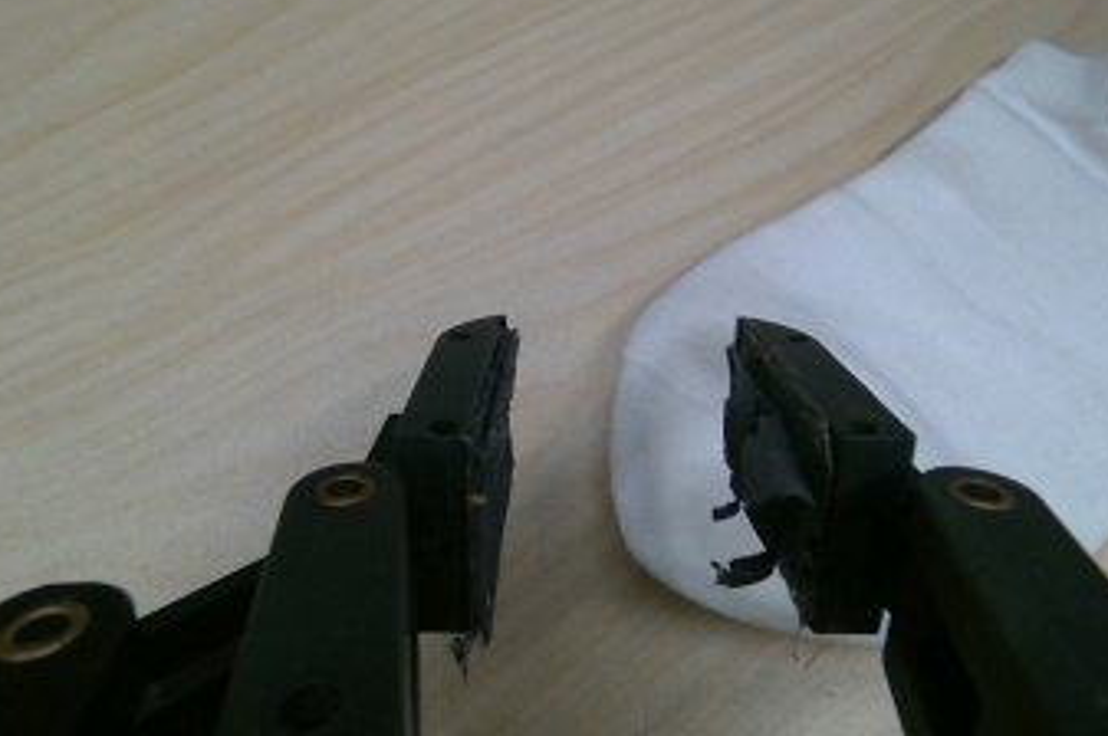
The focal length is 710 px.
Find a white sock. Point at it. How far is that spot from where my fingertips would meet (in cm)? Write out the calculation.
Where the fingertips would meet: at (627, 382), depth ≈ 11.2 cm
White sock: at (1020, 274), depth ≈ 15.2 cm
Forward = object depth - fingertip depth = 15.2 - 11.2 = 4.0 cm
Right of the fingertips ≈ 8.9 cm
Down from the fingertips ≈ -2.1 cm
Total distance = √(forward² + right² + down²) = √(4.0² + 8.9² + (-2.1)²) = 10.0 cm
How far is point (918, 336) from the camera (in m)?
0.14
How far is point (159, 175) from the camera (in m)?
0.14
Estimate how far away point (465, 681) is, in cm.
10.7
